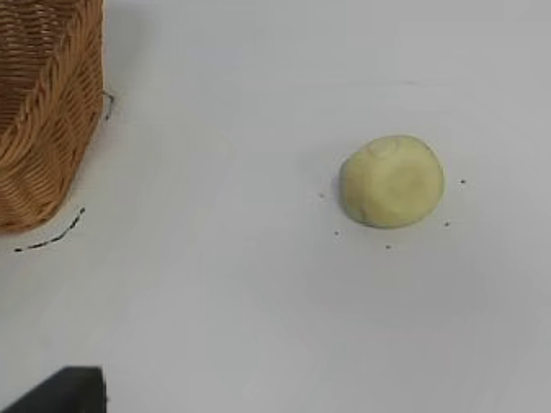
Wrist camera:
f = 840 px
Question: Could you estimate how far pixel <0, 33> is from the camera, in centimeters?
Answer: Pixel <0, 33> is at a depth of 58.4 centimeters.

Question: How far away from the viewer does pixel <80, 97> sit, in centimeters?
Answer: The camera is separated from pixel <80, 97> by 53.8 centimeters.

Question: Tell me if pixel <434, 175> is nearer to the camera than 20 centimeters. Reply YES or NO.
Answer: NO

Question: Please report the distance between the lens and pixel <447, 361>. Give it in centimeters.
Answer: From the lens, pixel <447, 361> is about 41.7 centimeters away.

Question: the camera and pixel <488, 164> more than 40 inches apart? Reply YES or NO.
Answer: NO

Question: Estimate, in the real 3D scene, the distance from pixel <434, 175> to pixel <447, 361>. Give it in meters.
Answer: The straight-line distance between pixel <434, 175> and pixel <447, 361> is 0.115 meters.

